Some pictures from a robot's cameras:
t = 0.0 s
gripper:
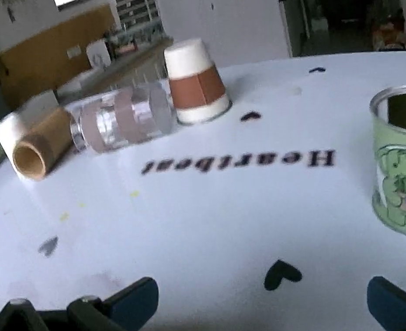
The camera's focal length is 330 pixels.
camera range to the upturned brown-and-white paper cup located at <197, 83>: 15.9 inches.
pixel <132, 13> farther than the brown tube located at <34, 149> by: 88.4 inches.
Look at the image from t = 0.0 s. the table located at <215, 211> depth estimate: 10.7 inches.
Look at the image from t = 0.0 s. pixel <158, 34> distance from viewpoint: 111.6 inches.
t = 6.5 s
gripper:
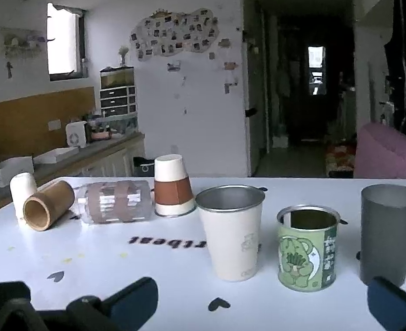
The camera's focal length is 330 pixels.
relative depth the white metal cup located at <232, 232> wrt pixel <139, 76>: -109.0 inches.
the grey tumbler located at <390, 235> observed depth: 11.3 inches.
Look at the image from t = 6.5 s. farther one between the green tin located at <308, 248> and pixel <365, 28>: Pixel <365, 28>.
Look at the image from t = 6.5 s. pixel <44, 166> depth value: 84.3 inches.
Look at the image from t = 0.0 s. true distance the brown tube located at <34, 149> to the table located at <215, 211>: 14.0 inches.
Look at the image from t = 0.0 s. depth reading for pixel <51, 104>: 73.4 inches.
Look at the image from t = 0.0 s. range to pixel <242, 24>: 102.8 inches.
